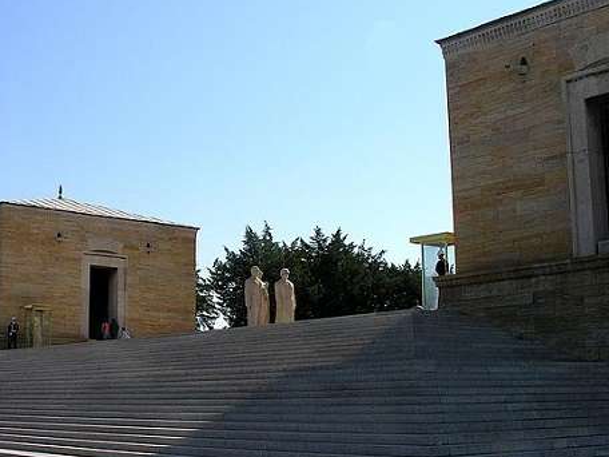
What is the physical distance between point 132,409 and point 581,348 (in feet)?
25.5

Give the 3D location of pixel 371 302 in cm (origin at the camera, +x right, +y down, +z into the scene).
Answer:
(287, 317, 4138)

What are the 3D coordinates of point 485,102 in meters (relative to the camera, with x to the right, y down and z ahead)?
(3.60, -2.51, 19.51)

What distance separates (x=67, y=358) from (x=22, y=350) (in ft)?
11.6

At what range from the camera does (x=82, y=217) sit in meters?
30.5

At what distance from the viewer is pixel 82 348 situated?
21639 millimetres

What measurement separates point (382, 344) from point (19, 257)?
58.4 ft

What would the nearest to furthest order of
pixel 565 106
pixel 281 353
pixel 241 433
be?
pixel 241 433
pixel 281 353
pixel 565 106

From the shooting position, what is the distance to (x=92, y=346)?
21.4 meters

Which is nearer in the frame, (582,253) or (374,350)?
(374,350)

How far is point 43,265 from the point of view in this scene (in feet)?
96.7

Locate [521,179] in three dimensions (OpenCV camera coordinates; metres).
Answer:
(4.11, -0.92, 18.63)

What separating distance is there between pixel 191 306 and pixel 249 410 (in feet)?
67.5

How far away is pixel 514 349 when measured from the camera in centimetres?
1594

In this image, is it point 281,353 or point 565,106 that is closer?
point 281,353

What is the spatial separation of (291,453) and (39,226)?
20.6 meters

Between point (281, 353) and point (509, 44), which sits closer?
point (281, 353)

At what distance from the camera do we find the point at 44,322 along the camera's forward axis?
95.0 feet

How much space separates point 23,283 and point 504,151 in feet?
53.1

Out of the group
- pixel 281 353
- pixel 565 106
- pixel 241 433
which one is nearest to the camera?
pixel 241 433

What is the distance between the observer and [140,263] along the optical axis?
31.5m

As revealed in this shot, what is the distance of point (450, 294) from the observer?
19.1 m

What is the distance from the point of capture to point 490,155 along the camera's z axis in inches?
755
